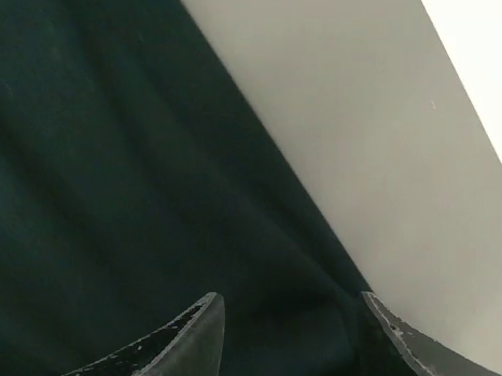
1. Check whether the end effector's approach axis comes within 1 cm of the dark cloth seen at (291, 340). Reply YES or NO.
NO
